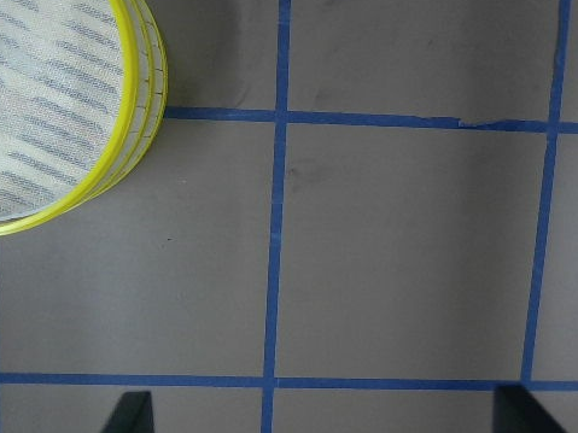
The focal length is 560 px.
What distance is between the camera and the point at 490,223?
494 millimetres

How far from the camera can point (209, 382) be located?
1.662 ft

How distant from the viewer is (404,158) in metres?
0.479

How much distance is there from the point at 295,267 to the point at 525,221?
0.681ft

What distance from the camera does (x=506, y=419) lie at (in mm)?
140

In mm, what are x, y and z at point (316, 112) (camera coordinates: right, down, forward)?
(23, -88, 467)

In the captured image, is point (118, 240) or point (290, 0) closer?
point (290, 0)

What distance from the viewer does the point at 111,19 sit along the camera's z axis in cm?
35.7

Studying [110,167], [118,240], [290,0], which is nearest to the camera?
[110,167]

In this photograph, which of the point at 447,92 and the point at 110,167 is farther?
the point at 447,92

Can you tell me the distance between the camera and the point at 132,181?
0.469 meters

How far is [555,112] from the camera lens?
47.9cm

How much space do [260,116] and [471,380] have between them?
30.8cm

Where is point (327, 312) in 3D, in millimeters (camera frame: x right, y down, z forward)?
(34, 86, 501)

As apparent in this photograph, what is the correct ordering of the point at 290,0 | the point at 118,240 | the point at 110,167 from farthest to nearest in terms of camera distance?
the point at 118,240
the point at 290,0
the point at 110,167

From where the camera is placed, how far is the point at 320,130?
470 millimetres

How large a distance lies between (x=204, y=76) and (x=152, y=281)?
0.182 metres

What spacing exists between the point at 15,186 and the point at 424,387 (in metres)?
0.385

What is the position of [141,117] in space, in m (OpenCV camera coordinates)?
(-0.098, -0.066, 0.367)

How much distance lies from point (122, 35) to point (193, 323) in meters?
0.263

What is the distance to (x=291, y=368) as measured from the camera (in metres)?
0.508

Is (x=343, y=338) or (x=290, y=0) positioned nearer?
(x=290, y=0)

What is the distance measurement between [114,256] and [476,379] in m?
0.345
